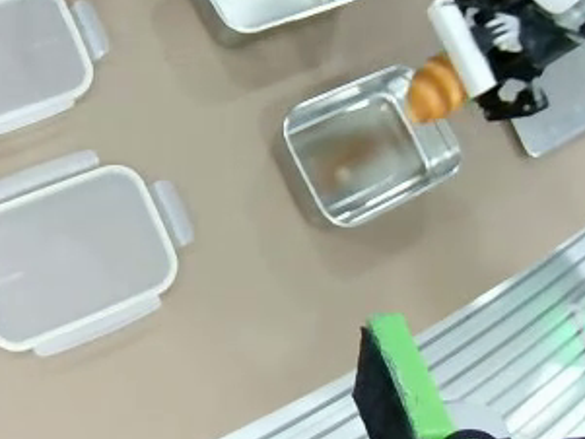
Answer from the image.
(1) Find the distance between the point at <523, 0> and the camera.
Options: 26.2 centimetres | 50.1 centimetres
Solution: 50.1 centimetres
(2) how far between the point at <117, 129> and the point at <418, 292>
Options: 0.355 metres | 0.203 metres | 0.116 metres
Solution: 0.355 metres
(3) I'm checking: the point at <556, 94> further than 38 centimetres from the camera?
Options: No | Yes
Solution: Yes
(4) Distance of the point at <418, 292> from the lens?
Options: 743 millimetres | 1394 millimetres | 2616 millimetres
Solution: 743 millimetres
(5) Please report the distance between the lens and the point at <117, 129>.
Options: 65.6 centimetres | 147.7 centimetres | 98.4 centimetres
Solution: 65.6 centimetres
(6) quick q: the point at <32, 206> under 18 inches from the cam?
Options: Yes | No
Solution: No
